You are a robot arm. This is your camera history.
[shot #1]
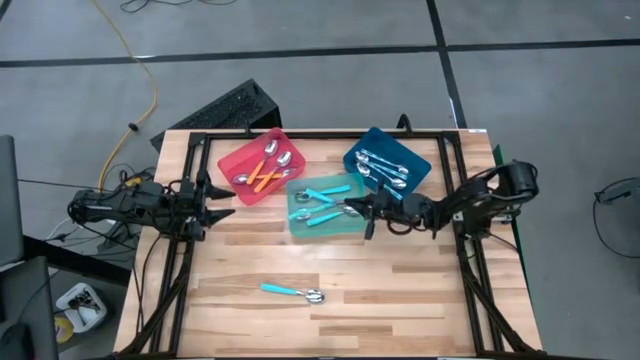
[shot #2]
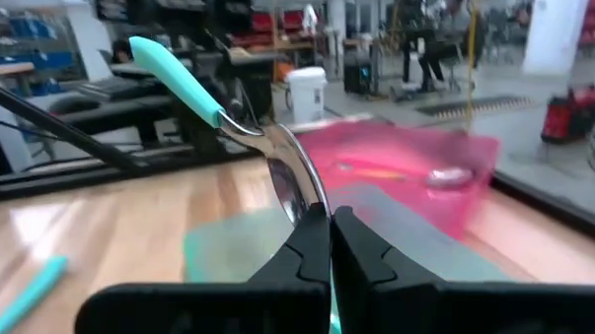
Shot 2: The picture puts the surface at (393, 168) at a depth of 0.5 meters.
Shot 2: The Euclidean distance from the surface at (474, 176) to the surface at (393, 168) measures 0.1 meters.
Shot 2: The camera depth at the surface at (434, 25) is 4.3 meters.
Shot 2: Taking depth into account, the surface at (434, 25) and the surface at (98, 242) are 4.9 meters apart.
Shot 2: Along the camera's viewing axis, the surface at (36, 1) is 3.8 meters out.
